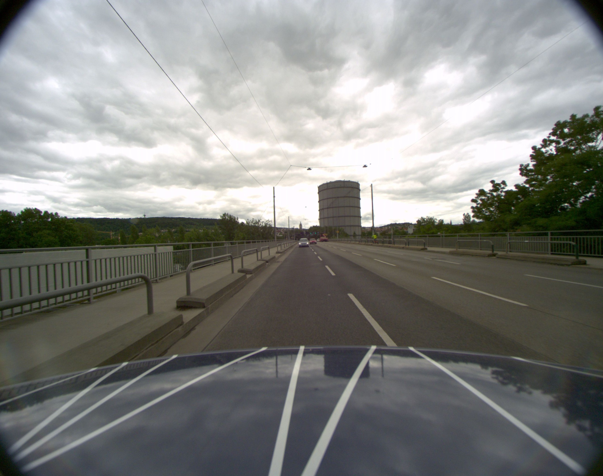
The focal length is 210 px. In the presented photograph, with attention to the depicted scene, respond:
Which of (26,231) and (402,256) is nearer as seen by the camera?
(402,256)

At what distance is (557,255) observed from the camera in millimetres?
11394

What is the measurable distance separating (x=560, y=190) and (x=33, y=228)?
215 feet

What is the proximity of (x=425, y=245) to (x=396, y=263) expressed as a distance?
46.8ft

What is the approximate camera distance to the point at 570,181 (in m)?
11.8

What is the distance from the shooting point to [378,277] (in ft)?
27.4

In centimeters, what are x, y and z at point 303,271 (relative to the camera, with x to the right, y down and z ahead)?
(6, 153, 1035)

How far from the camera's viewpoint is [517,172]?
51.3 feet

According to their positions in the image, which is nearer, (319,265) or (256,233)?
(319,265)

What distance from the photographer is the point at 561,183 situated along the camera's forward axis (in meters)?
11.6

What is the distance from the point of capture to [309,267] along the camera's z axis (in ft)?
38.3

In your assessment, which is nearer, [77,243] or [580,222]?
[580,222]

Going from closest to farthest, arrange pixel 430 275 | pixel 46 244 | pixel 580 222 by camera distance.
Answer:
pixel 430 275 < pixel 580 222 < pixel 46 244

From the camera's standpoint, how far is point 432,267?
405 inches

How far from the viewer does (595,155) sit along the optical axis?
1078 cm

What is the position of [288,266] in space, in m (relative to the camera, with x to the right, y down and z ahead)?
(-0.83, 1.54, 12.50)

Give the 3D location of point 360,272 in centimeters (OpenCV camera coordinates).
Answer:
(268, 146, 978)

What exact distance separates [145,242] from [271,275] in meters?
51.7

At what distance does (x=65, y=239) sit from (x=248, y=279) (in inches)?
2219

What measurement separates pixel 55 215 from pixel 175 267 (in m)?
50.4

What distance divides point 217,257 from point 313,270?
5.78m

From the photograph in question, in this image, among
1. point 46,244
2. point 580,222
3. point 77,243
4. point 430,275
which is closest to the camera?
point 430,275

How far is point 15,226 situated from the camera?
126ft
